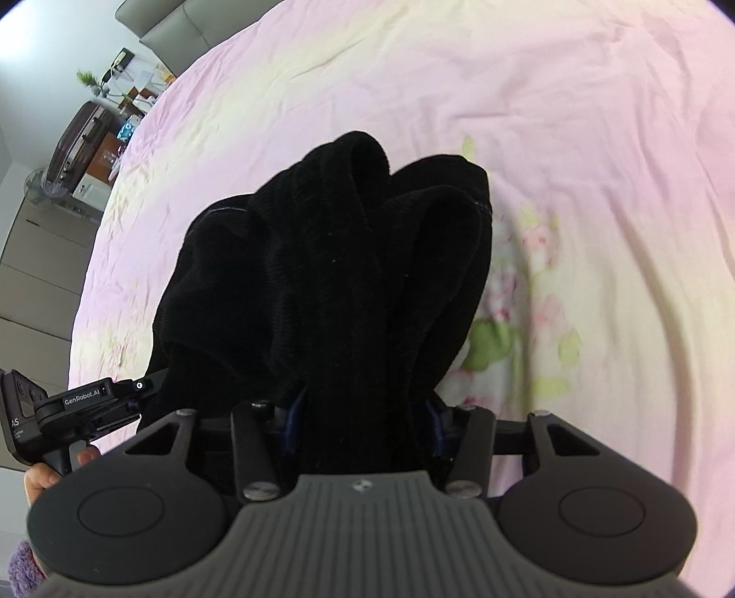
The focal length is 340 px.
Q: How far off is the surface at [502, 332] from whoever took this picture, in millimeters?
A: around 202 mm
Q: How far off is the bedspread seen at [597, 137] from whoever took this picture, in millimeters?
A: around 189 mm
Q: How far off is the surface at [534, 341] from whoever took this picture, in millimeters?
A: around 189 mm
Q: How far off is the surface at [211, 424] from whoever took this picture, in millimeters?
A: around 86 mm
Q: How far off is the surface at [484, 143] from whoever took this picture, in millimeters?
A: around 239 mm
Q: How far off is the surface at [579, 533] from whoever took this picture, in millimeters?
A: around 40 mm
